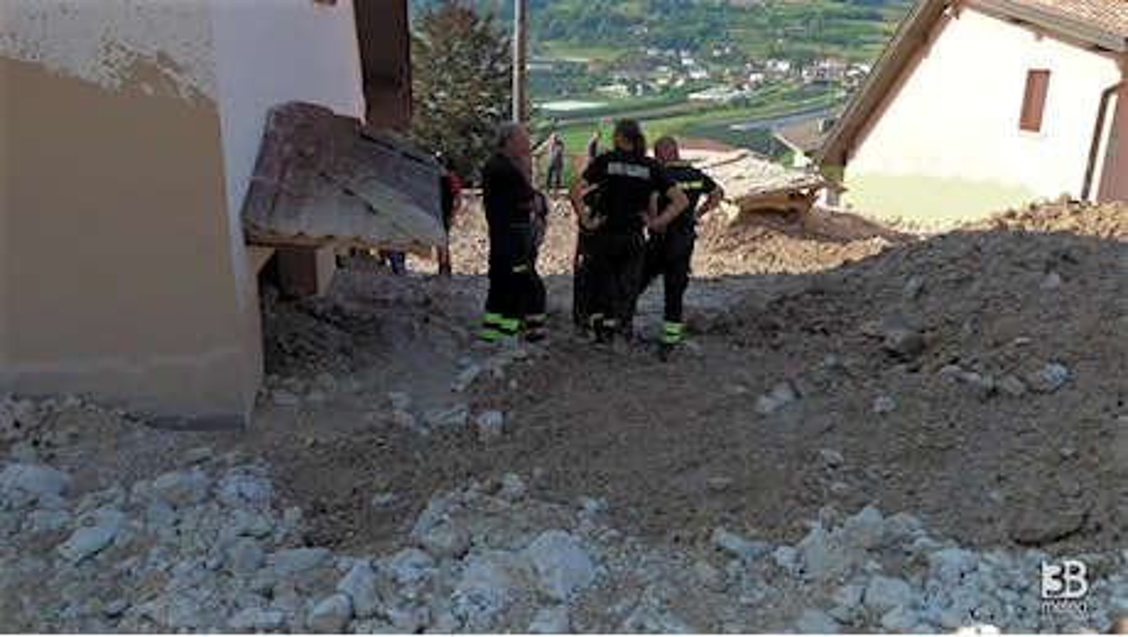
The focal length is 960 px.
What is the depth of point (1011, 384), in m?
5.729
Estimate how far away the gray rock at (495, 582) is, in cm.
400.8
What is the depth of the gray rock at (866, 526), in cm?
427.0
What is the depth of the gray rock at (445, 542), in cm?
425.8
